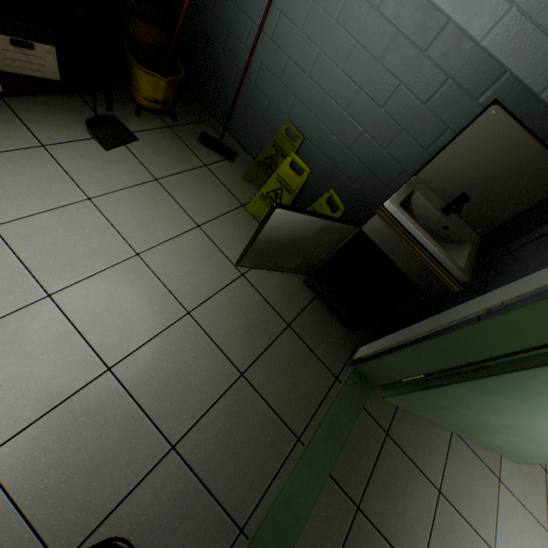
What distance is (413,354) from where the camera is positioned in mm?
1645

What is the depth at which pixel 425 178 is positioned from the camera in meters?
1.83

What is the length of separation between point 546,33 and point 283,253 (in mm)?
1663

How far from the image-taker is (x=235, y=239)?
2170 mm

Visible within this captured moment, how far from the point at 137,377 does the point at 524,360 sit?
6.27ft

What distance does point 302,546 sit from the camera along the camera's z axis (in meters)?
1.37

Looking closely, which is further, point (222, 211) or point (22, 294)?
point (222, 211)

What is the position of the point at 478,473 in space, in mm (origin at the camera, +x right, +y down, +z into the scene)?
(1547, 1508, 2076)

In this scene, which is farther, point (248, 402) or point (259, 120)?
point (259, 120)

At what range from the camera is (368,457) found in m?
1.75

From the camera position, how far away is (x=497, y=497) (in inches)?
80.4

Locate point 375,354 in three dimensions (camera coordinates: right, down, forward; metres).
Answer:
(0.71, 0.56, 1.91)

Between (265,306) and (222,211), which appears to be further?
(222,211)

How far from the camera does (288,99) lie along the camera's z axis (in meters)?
2.16

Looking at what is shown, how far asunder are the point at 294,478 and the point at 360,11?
2717 mm

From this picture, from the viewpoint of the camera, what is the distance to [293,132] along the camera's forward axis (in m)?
2.24

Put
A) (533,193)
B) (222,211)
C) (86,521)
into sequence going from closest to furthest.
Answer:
(86,521) → (533,193) → (222,211)

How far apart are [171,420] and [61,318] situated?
0.77 meters

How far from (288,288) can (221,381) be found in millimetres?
869

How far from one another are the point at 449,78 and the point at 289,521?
8.29 feet

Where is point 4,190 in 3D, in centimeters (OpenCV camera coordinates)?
(-156, -48, 159)

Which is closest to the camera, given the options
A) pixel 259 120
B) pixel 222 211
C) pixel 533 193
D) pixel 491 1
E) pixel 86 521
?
pixel 86 521

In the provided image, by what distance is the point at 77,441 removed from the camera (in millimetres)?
1201
